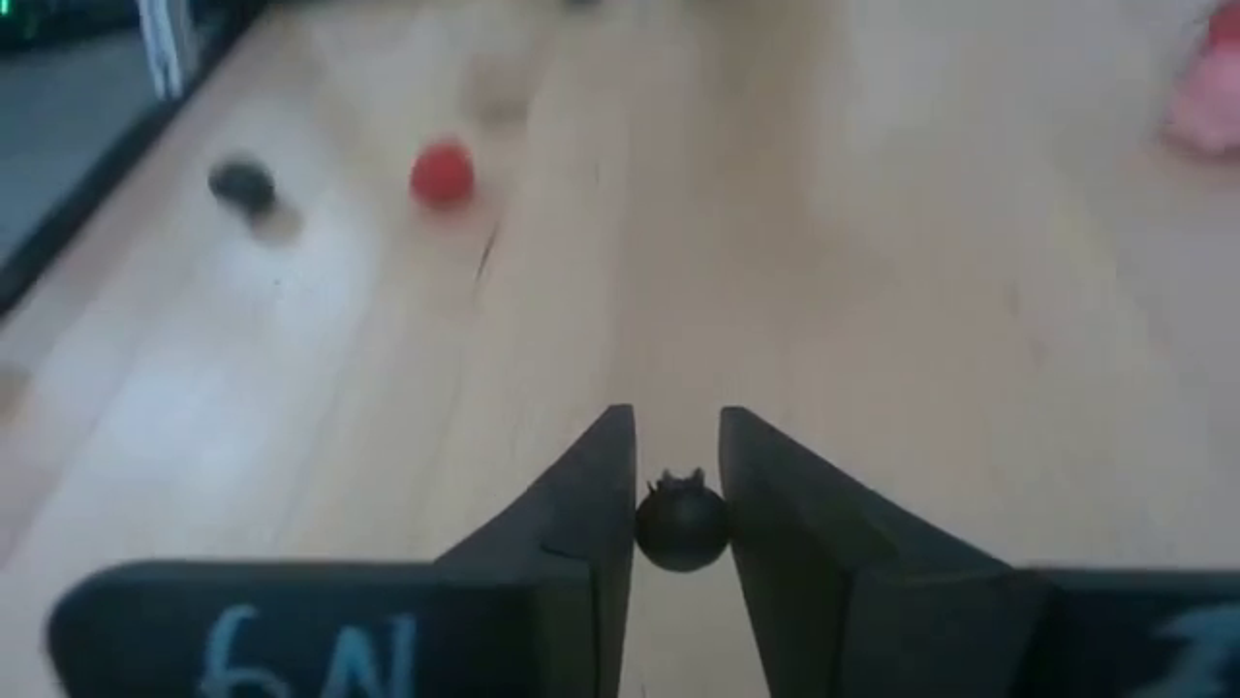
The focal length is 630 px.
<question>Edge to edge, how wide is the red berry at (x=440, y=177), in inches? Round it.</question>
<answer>Probably around 1 in.</answer>
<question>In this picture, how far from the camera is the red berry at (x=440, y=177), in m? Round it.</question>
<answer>That's 0.25 m.</answer>
